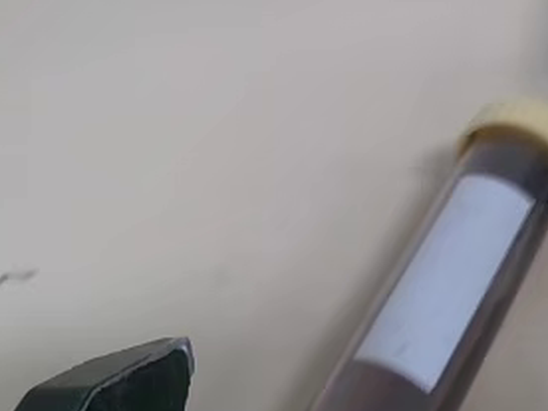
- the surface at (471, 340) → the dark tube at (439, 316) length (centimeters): 0.8
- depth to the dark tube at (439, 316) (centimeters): 15.2
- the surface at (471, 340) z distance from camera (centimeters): 15.1
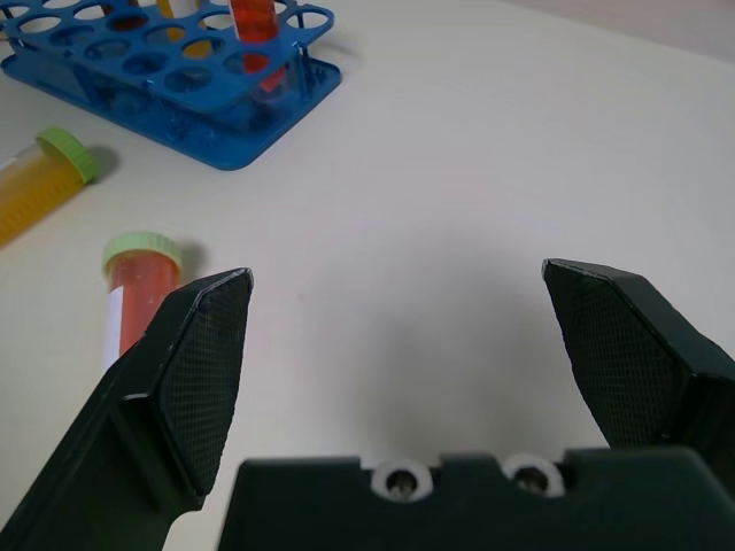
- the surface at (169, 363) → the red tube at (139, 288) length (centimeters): 15.9
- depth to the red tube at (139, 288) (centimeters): 20.6
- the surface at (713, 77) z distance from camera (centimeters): 34.8
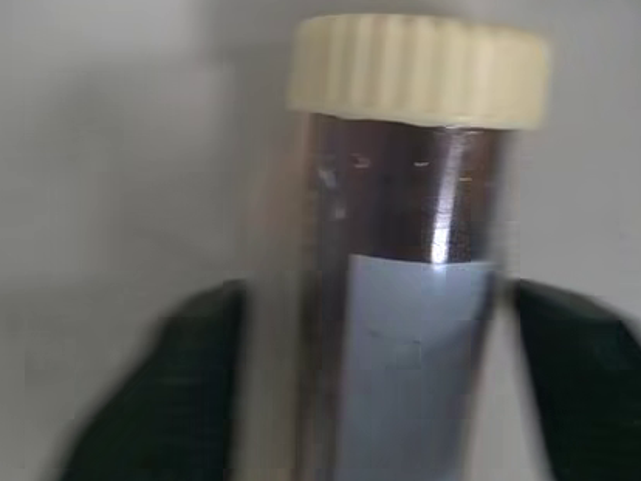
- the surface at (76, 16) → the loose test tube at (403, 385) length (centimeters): 7.6
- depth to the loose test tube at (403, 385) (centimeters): 8.6
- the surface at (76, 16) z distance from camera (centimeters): 9.7
